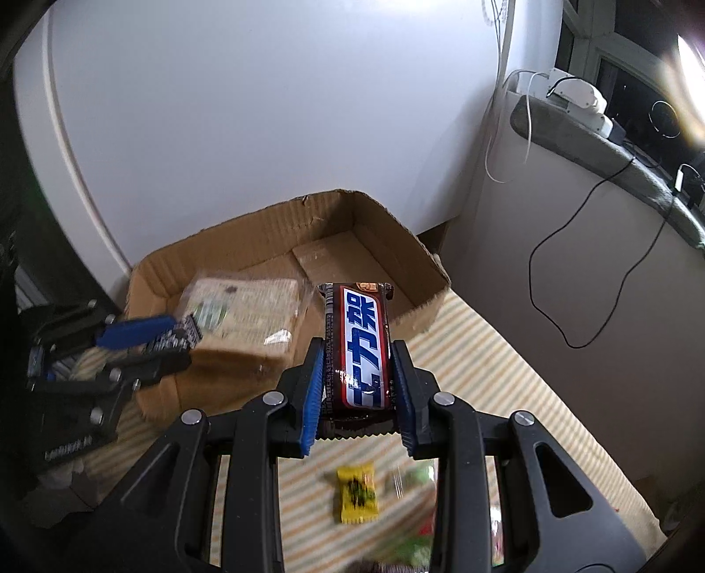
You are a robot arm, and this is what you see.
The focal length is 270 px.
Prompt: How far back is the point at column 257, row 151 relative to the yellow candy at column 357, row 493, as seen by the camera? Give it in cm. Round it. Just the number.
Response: 10

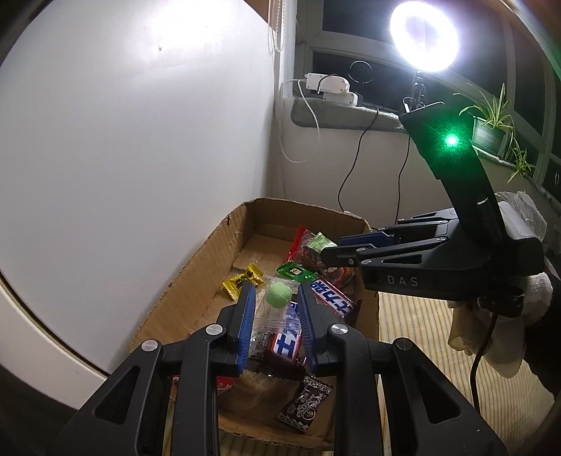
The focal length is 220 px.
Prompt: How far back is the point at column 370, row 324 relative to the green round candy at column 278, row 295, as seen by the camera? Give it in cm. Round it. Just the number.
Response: 4

